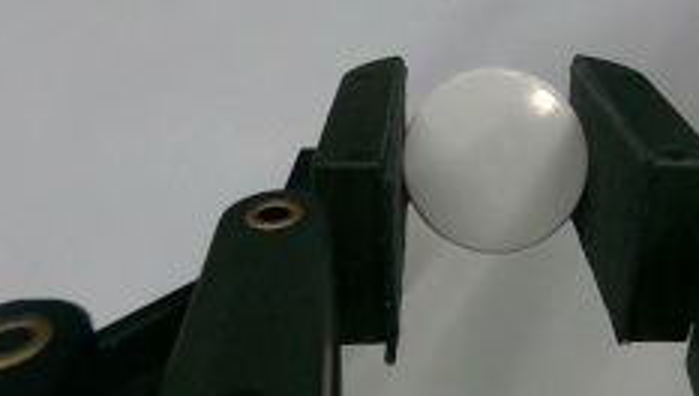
- Where along the depth axis is the round white cap at (x=496, y=154), counting from the camera, in millimetres? Digits only.
= 81
- how far between the round white cap at (x=496, y=154) and the spot at (x=376, y=379)
Give it in millimetres. Digits only.
= 133
- Which sits closer to the camera, the spot at (x=514, y=154) or the spot at (x=64, y=208), in this frame?
= spot at (x=514, y=154)
- How far into the scene is the spot at (x=58, y=223), counting from the camera, in millimetres? Digits only.
= 238
